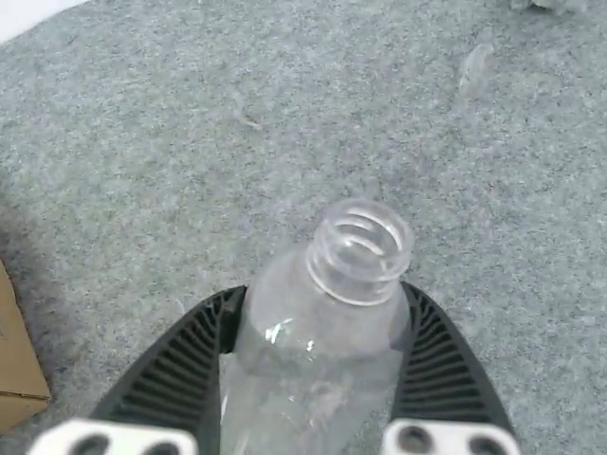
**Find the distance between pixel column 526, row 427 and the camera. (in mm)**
212

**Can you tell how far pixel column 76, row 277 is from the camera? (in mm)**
277

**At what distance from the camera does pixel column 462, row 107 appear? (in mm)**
303

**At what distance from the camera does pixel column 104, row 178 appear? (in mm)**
310

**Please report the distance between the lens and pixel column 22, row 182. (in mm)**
317

